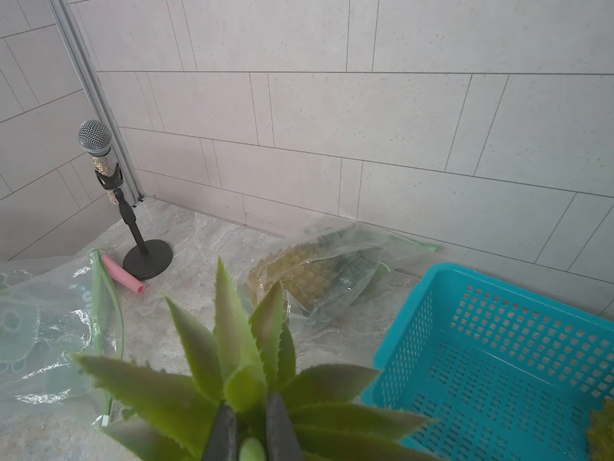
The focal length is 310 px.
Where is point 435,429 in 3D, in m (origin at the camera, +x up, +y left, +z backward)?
(-0.242, -0.161, -0.436)

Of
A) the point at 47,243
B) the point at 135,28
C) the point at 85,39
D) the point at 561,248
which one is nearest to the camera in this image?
the point at 561,248

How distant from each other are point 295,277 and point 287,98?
0.28 m

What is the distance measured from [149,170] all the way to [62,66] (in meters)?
0.30

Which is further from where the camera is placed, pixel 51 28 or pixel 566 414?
pixel 51 28

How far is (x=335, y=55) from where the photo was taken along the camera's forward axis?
1.525ft

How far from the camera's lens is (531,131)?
17.49 inches

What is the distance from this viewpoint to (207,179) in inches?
28.63

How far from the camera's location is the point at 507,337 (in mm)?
491

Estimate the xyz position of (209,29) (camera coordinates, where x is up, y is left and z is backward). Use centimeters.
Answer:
(32.4, 17.2, -50.9)

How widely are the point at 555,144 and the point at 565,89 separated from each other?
6.1 cm

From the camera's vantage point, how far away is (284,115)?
1.793ft

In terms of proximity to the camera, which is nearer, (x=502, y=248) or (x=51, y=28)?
(x=502, y=248)

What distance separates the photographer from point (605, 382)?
1.470 feet

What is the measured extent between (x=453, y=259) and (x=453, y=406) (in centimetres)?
22.8

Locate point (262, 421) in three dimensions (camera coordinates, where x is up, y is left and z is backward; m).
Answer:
(-0.048, 0.013, -0.081)

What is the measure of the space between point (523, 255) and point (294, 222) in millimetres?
388

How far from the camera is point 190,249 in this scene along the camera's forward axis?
686mm

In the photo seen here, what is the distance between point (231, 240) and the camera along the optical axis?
706 millimetres

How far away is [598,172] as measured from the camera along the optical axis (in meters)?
0.45

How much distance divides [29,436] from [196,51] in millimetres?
661

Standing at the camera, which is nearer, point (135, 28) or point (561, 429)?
point (561, 429)

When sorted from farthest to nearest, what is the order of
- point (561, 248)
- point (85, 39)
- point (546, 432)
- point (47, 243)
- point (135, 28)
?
point (47, 243) > point (85, 39) > point (135, 28) > point (561, 248) > point (546, 432)
